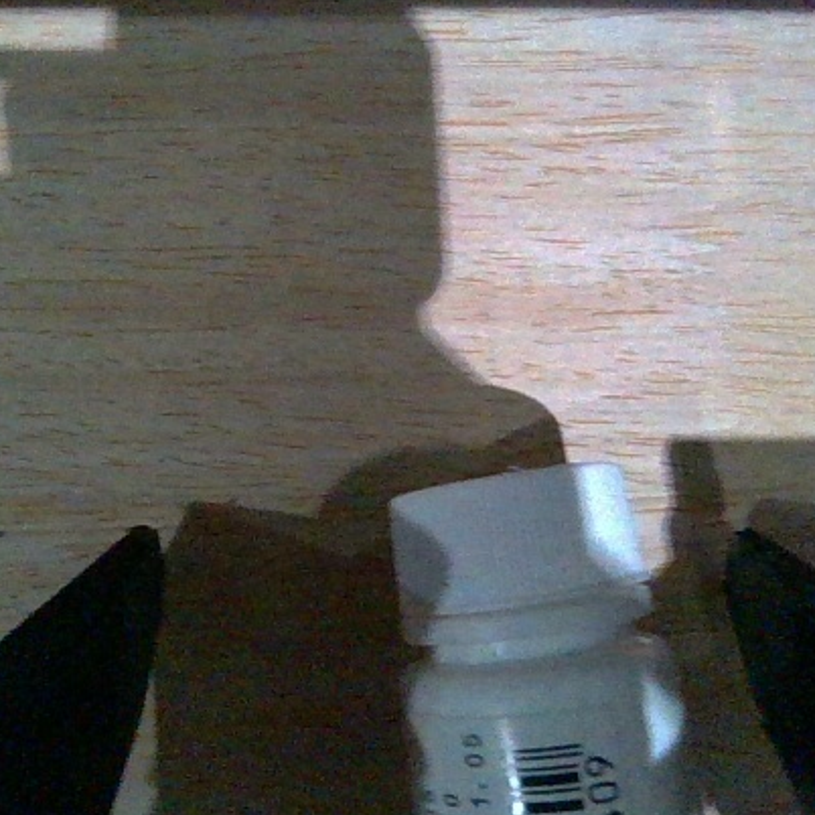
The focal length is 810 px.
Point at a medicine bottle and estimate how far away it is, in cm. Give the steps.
Location: (538, 706)
Opposite edges: (408, 695), (671, 660)
Apparent span = √((671 - 408)² + (695 - 660)²) = 265 px
True span ≈ 2.9 cm
Distance from the camera = focal length × true span / apparent span = 810 × 2.9 / 265 = 8.9 cm
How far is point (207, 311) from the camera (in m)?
0.112
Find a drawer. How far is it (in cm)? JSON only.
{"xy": [335, 201], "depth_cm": 11.5}
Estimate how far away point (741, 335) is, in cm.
11.4
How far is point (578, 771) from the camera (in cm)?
7.9
